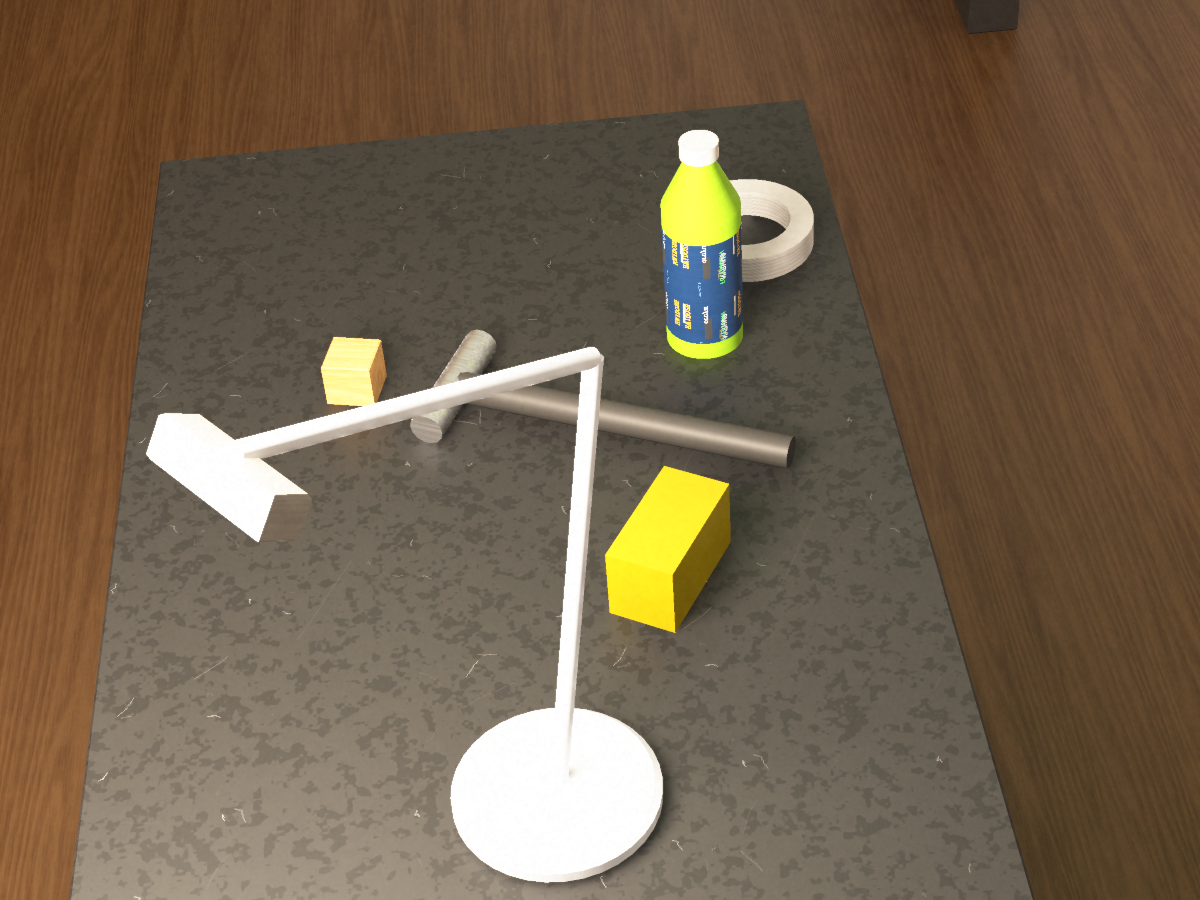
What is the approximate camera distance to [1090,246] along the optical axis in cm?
278.2

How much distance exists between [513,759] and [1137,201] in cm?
173.9

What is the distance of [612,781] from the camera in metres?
1.367

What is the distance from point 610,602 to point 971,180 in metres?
1.571

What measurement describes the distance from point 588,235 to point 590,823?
25.61 inches

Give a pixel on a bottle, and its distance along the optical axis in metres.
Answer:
(702,252), 1.636 metres

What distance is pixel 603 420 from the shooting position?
5.346 feet

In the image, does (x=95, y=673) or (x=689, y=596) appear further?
(x=95, y=673)

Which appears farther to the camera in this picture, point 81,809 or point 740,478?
point 740,478

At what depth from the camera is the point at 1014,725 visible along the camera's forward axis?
218.8cm

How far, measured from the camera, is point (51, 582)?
7.964 ft

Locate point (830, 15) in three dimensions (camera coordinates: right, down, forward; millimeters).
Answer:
(351, -661, 3252)

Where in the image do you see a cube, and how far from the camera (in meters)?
[353,371], 1.663 meters

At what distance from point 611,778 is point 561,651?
0.113 meters

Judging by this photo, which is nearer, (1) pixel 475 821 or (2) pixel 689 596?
(1) pixel 475 821

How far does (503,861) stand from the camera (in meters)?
1.329

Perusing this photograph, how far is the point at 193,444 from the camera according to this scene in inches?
40.13

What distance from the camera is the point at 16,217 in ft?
9.764

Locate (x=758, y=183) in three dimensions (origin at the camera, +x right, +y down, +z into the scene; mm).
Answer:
(136, -229, 1841)
